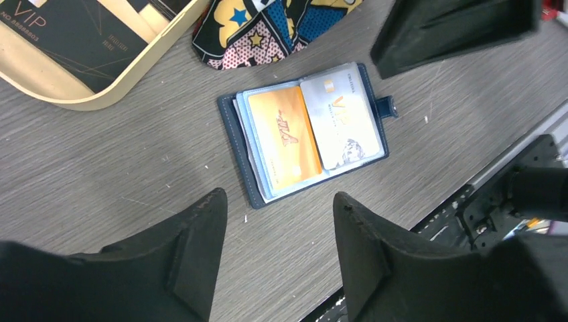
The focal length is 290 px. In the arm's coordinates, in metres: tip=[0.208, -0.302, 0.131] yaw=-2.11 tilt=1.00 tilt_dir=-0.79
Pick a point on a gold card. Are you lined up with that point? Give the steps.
Gold card: pixel (289, 150)
Spot straight below the gripper: (234, 192)
Offset right in the picture ≈ 0.047 m
Offset up in the picture ≈ 0.037 m
Picture right, in the arm's axes = (cos(yaw), sin(yaw)) = (cos(-2.11), sin(-2.11)) = (-0.513, -0.858)
Picture up, in the arm's axes = (-sin(yaw), cos(yaw)) = (0.858, -0.513)
Move = offset right * picture right + offset up * picture up = 0.047 * (-0.513, -0.858) + 0.037 * (0.858, -0.513) = (0.008, -0.059) m
Goal = tip + move = (0.208, -0.302) + (0.008, -0.059) = (0.216, -0.361) m
Length of the move = sqrt(0.008^2 + (-0.059)^2) = 0.060 m
Lined up (within 0.02 m)? 0.060 >= 0.02, so no
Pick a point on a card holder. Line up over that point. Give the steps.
Card holder: pixel (383, 107)
Spot straight below the gripper: (234, 192)
Offset right in the picture ≈ 0.151 m
Offset up in the picture ≈ 0.086 m
Picture right, in the arm's axes = (cos(yaw), sin(yaw)) = (cos(-2.11), sin(-2.11)) = (-0.513, -0.858)
Picture up, in the arm's axes = (-sin(yaw), cos(yaw)) = (0.858, -0.513)
Move = offset right * picture right + offset up * picture up = 0.151 * (-0.513, -0.858) + 0.086 * (0.858, -0.513) = (-0.004, -0.174) m
Goal = tip + move = (0.208, -0.302) + (-0.004, -0.174) = (0.204, -0.476) m
Length of the move = sqrt((-0.004)^2 + (-0.174)^2) = 0.174 m
Lined up already (within 0.02 m)? 0.174 >= 0.02, so no
